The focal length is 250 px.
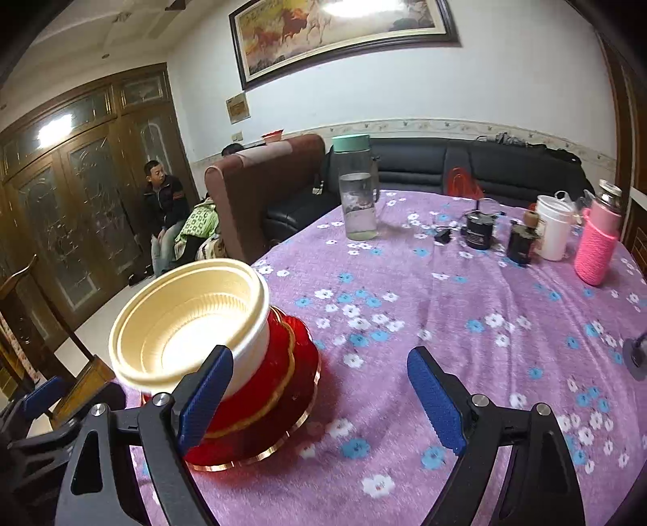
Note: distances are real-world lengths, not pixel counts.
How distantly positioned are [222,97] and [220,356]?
9.534 feet

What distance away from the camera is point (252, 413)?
0.155 meters

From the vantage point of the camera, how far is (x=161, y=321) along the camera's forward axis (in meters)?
0.210

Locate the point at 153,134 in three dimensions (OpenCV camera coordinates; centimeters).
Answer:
(-208.3, -180.5, 219.7)

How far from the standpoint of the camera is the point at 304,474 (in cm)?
16.3

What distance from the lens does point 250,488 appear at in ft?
0.499

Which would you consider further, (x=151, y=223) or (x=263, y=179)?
(x=151, y=223)

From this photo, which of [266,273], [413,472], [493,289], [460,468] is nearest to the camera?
[460,468]

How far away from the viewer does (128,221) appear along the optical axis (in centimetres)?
225.8

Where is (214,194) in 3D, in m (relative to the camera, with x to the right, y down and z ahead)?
(-0.603, -0.487, 1.281)

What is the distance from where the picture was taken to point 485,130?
44.15 inches

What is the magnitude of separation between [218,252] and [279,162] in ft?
2.317

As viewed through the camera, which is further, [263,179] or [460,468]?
[263,179]

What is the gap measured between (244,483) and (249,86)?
2647 millimetres

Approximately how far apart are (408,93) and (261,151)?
106.8cm

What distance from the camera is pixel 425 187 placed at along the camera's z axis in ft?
4.291

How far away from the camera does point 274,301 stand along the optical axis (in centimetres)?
37.3

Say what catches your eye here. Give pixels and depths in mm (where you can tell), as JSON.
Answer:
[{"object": "green lid", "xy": [351, 143], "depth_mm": 391}, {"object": "purple flowered tablecloth", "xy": [445, 307], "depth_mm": 303}, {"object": "pink-sleeved flask", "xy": [598, 242]}]
